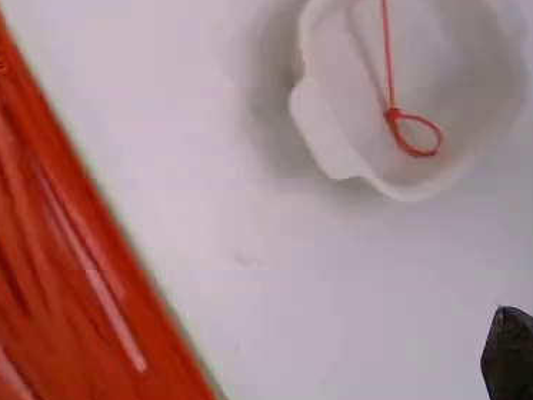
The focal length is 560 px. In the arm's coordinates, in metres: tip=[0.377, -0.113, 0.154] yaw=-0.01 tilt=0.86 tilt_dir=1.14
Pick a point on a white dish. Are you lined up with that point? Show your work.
White dish: at (329, 142)
Spot straight below the gripper: (48, 325)
Offset right in the image ≈ 0.139 m
Offset up in the image ≈ 0.093 m
Image right, in the arm's axes = (cos(yaw), sin(yaw)) = (cos(-0.01), sin(-0.01)) = (1.000, -0.010)
Image up, in the arm's axes = (-sin(yaw), cos(yaw)) = (0.010, 1.000)
Move = offset right × image right + offset up × image up = 0.139 × (1.000, -0.010) + 0.093 × (0.010, 1.000) = (0.140, 0.092) m
New position = tip + move = (0.377, -0.113) + (0.140, 0.092) = (0.517, -0.021) m
Length of the move = √(0.140² + 0.092²) = 0.168 m
Lined up (within 0.02 m)? 0.168 ≥ 0.02, so no
